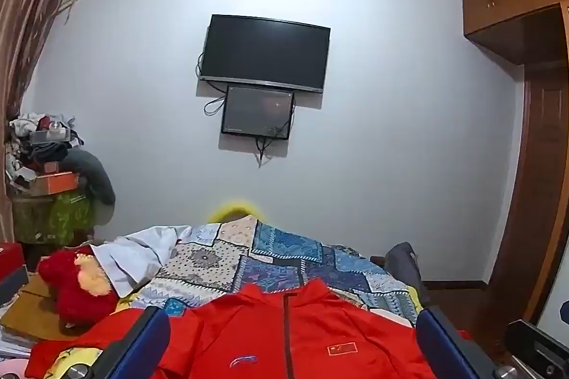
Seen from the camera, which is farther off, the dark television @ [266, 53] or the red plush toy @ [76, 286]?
the dark television
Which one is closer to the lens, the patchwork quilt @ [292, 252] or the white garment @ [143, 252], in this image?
the white garment
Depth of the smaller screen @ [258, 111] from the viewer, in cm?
163.0 centimetres
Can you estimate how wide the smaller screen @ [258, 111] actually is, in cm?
39.7 centimetres
